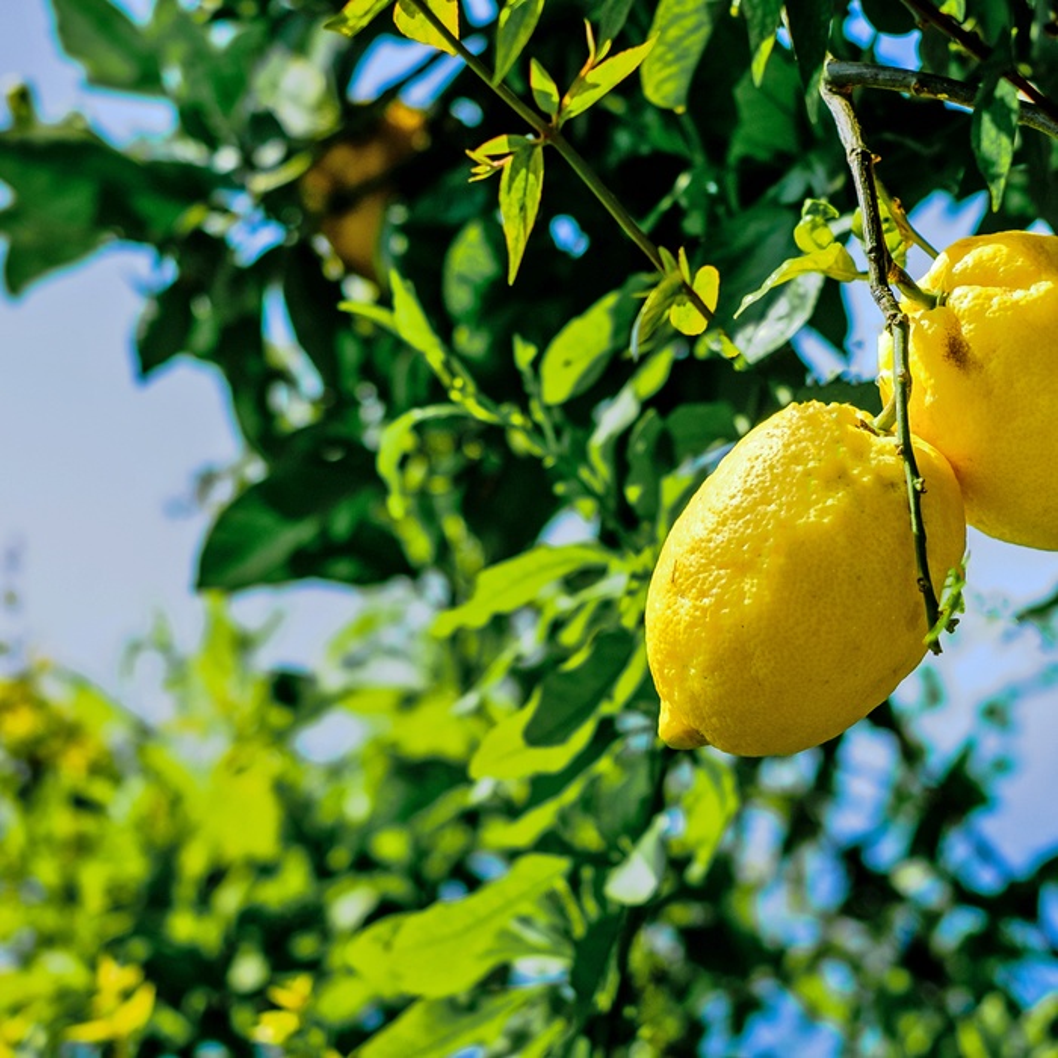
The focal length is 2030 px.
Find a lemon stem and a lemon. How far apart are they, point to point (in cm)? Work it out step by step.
Lemon stem: pixel (892, 322), depth ≈ 45.4 cm
Lemon: pixel (795, 584), depth ≈ 48.6 cm
Difference in the image plane ≈ 6.2 cm
Depth difference = 48.6 − 45.4 = 3.2 cm
Total distance = √(difference in the image plane² + depth difference²) = √(6.2² + 3.2²) = 7.0 cm
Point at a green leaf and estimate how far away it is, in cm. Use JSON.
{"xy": [455, 934], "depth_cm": 69.2}
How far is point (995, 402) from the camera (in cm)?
49.2
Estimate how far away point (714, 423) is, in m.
0.672
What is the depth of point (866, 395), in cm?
54.0
